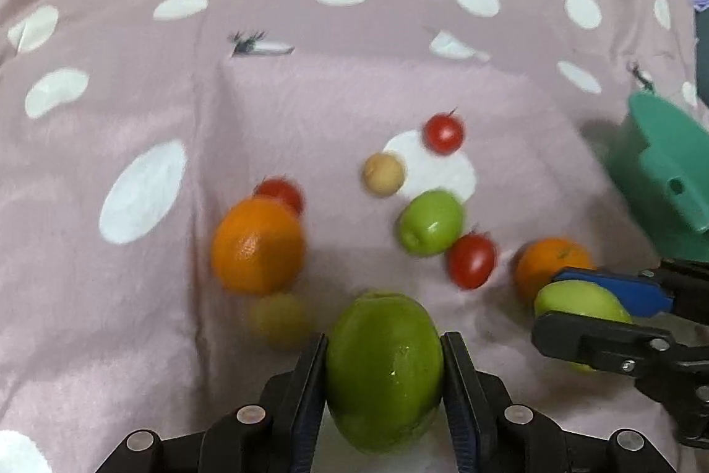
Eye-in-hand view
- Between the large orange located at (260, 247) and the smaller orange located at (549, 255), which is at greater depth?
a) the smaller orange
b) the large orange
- a)
